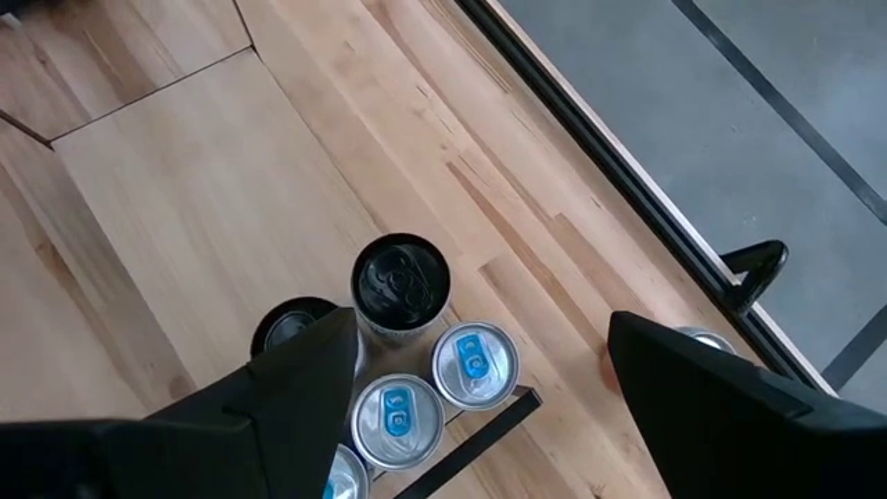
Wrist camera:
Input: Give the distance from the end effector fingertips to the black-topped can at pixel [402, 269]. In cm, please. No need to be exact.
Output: 15
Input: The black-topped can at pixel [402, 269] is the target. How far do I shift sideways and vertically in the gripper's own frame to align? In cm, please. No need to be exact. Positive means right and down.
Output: -4, 4
